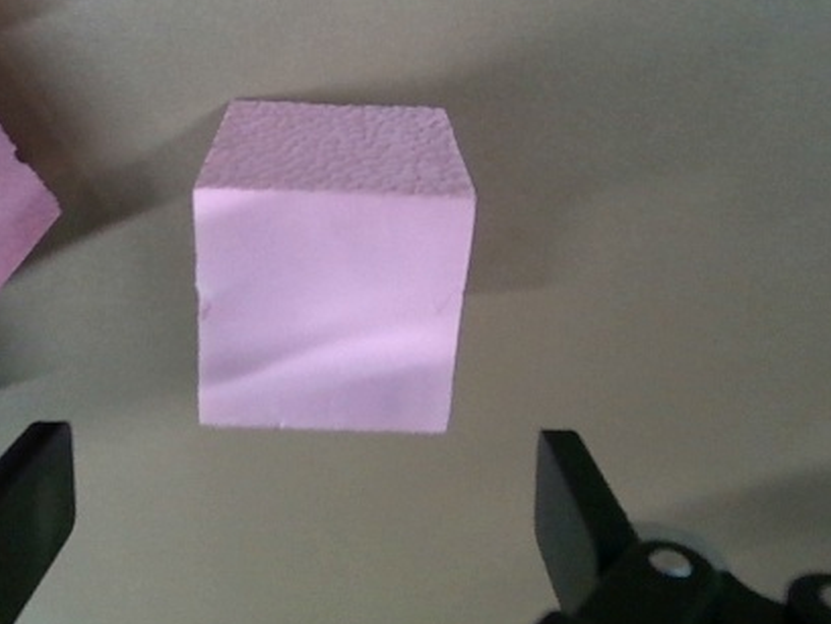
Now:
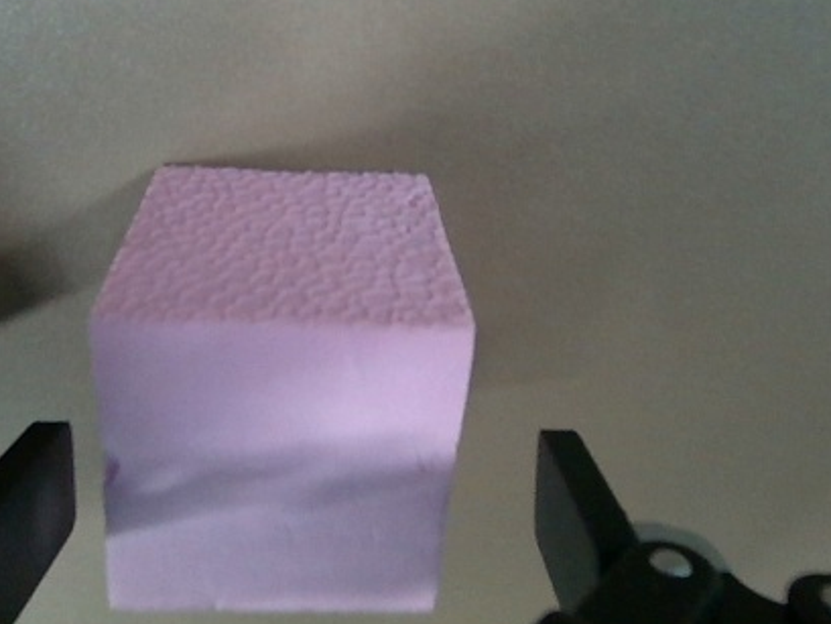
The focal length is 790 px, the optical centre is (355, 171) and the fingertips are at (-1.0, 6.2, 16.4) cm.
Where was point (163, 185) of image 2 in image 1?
[237, 112]
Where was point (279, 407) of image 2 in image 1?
[329, 258]
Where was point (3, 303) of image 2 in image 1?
[105, 214]
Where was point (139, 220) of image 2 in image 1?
[221, 133]
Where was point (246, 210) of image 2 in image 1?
[303, 128]
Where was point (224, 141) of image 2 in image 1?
[283, 81]
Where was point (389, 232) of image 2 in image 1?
[413, 143]
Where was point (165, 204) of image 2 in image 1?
[240, 123]
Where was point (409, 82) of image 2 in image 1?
[431, 35]
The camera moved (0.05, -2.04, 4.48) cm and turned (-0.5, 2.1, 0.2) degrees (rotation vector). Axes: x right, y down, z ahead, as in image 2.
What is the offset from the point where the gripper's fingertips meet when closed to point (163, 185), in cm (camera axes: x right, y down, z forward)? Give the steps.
Match in image 1: (237, 112)
Lens distortion: small
Without the rotation = (237, 112) rotated by (0.5, -2.1, -0.2) degrees = (207, 105)
Parallax in y = 105 - 185 = -80 px
Pixels from centre = 105 - 171 = -66 px
Depth = (focal length * move down - pixels from centre * move ahead) / parallax = (790 * (-2.04) - (-66) * 4.48) / (-80) = (-1611.6 - (-295.68)) / (-80) = -1315.92 / (-80) = 16.4 cm
Right of the camera = (x - centre x) * depth / focal length = (163 - 355) * 16.4 / 790 = -4.0 cm
Down from the camera = (y - centre y) * depth / focal length = (185 - 171) * 16.4 / 790 = 0.3 cm
From the fingertips = (right, down, depth) - fingertips = (-4.0, 0.3, 16.4) - (-1.0, 6.2, 16.4) = (-3.0, -5.9, 0.0) cm
Would closing now pinch that exact spot? no
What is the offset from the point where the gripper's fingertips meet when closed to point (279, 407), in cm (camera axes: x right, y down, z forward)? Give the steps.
Match in image 1: (329, 258)
Lens distortion: small
Without the rotation = (329, 258) rotated by (0.5, -2.1, -0.2) degrees = (300, 251)
Parallax in y = 251 - 407 = -156 px
Pixels from centre = 251 - 171 = 80 px
Depth = (focal length * move down - pixels from centre * move ahead) / parallax = (790 * (-2.04) - 80 * 4.48) / (-156) = (-1611.6 - 358.4) / (-156) = -1970 / (-156) = 12.6 cm
Right of the camera = (x - centre x) * depth / focal length = (279 - 355) * 12.6 / 790 = -1.2 cm
Down from the camera = (y - centre y) * depth / focal length = (407 - 171) * 12.6 / 790 = 3.8 cm
From the fingertips = (right, down, depth) - fingertips = (-1.2, 3.8, 12.6) - (-1.0, 6.2, 16.4) = (-0.2, -2.4, -3.8) cm
Would closing now pinch that exact spot? no
